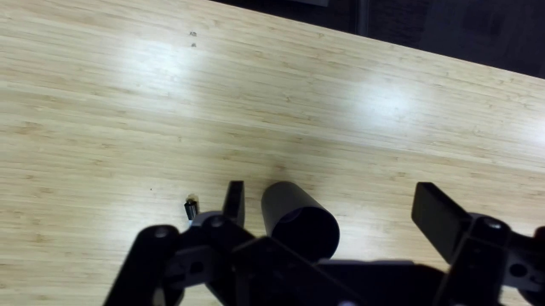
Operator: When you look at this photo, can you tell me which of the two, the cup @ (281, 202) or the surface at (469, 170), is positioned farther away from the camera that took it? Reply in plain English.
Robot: The surface at (469, 170), I'd say.
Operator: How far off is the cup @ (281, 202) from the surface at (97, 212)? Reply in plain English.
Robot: 260mm
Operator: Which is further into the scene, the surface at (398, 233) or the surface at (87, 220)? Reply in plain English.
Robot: The surface at (398, 233) is farther.
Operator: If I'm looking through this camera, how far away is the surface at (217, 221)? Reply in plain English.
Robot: Around 114mm.
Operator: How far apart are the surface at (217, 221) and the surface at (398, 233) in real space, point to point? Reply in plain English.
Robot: Straight line: 501mm.
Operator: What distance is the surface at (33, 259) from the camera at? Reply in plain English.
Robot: It's about 440mm away.
